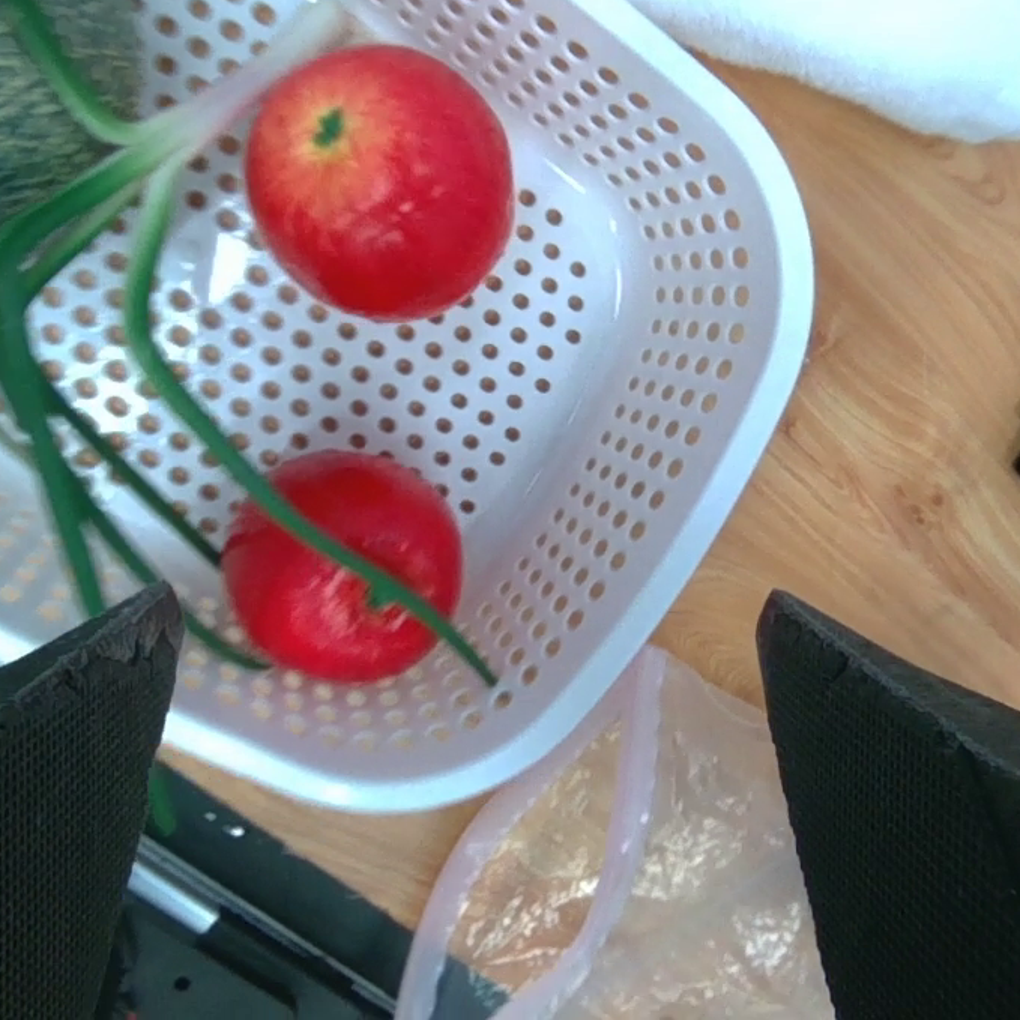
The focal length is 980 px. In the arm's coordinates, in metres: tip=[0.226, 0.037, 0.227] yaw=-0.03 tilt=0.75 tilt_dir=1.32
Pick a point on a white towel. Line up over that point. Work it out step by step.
White towel: at (945, 30)
Going straight down, the gripper lands at: (371, 474)
Gap right in the image ≈ 0.185 m
Gap up in the image ≈ 0.143 m
Image right, in the arm's axes = (cos(yaw), sin(yaw)) = (cos(-0.03), sin(-0.03)) = (1.000, -0.030)
Image up, in the arm's axes = (-sin(yaw), cos(yaw)) = (0.030, 1.000)
Move = gap right × image right + gap up × image up = 0.185 × (1.000, -0.030) + 0.143 × (0.030, 1.000) = (0.189, 0.137) m
New position = tip + move = (0.226, 0.037) + (0.189, 0.137) = (0.415, 0.174) m
Distance to move = √(0.189² + 0.137²) = 0.233 m
Lined up before moving (within 0.02 m)? 0.233 ≥ 0.02, so no
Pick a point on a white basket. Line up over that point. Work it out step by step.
White basket: at (577, 401)
Going straight down, the gripper lands at: (371, 474)
Gap right in the image ≈ 0.082 m
Gap up in the image ≈ 0.019 m
Image right, in the arm's axes = (cos(yaw), sin(yaw)) = (cos(-0.03), sin(-0.03)) = (1.000, -0.030)
Image up, in the arm's axes = (-sin(yaw), cos(yaw)) = (0.030, 1.000)
Move = gap right × image right + gap up × image up = 0.082 × (1.000, -0.030) + 0.019 × (0.030, 1.000) = (0.083, 0.017) m
New position = tip + move = (0.226, 0.037) + (0.083, 0.017) = (0.309, 0.054) m
Distance to move = √(0.083² + 0.017²) = 0.085 m
Lined up before moving (within 0.02 m)? 0.085 ≥ 0.02, so no
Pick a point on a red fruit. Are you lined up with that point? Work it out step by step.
Red fruit: at (377, 138)
Going straight down, the gripper lands at: (371, 474)
Gap right in the image ≈ -0.001 m
Gap up in the image ≈ 0.095 m
Image right, in the arm's axes = (cos(yaw), sin(yaw)) = (cos(-0.03), sin(-0.03)) = (1.000, -0.030)
Image up, in the arm's axes = (-sin(yaw), cos(yaw)) = (0.030, 1.000)
Move = gap right × image right + gap up × image up = -0.001 × (1.000, -0.030) + 0.095 × (0.030, 1.000) = (0.002, 0.095) m
New position = tip + move = (0.226, 0.037) + (0.002, 0.095) = (0.228, 0.132) m
Distance to move = √(0.002² + 0.095²) = 0.095 m
Lined up (within 0.02 m)? 0.095 ≥ 0.02, so no
